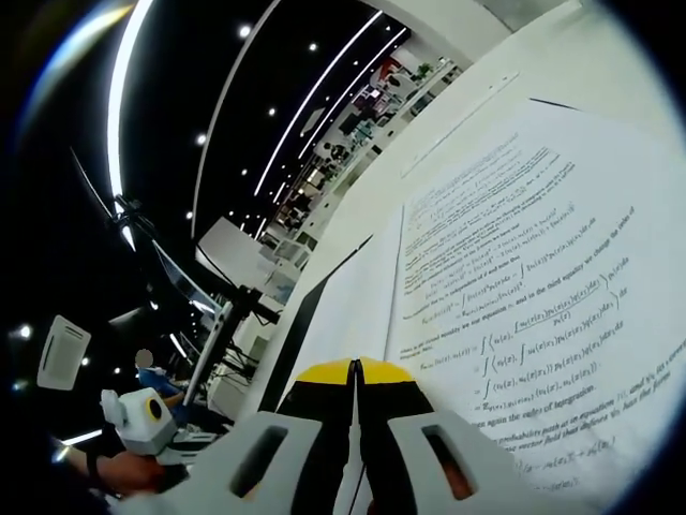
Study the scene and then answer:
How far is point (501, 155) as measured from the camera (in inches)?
5.18

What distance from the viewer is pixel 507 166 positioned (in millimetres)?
119

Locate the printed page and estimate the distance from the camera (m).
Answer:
[515, 279], 0.078 m

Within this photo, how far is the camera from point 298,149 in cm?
544.1

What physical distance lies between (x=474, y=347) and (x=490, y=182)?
11.3 cm

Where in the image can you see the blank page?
(348, 295)

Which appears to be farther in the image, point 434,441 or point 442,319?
point 442,319

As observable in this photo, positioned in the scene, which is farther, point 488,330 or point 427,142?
point 427,142

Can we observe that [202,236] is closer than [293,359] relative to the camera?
No

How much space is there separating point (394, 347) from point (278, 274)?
13.723 feet

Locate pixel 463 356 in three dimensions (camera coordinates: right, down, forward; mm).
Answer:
(46, 39, 79)

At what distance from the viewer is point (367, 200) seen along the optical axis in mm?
509

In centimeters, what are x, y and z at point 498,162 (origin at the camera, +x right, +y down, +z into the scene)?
(10.9, -7.4, 13.0)

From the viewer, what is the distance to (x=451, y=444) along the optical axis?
44 mm

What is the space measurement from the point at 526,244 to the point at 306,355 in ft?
0.794

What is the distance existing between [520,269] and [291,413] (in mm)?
104

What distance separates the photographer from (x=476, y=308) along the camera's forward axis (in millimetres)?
88

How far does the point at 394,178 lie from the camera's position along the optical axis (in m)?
0.403

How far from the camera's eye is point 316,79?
3.675 metres
